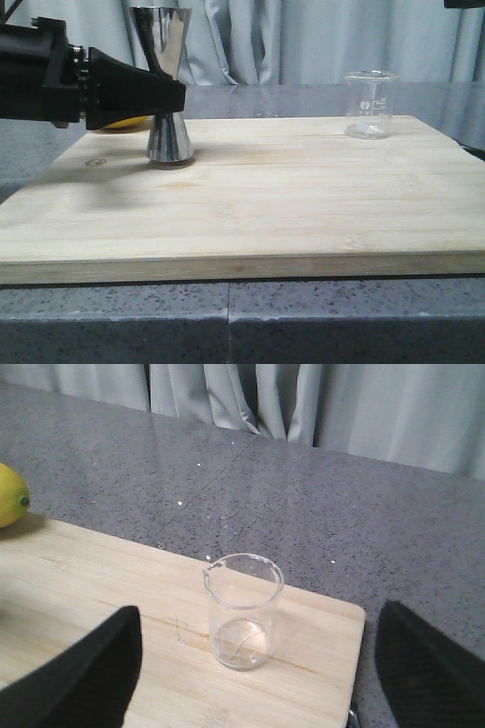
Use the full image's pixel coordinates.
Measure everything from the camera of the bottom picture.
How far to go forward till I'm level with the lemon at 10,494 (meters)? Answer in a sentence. The approach depth from the fingertips to the lemon at 10,494 is about 0.231m.
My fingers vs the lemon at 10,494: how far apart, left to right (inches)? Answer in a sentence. The off-center distance of the lemon at 10,494 from the gripper centerline is 8.3in to the left.
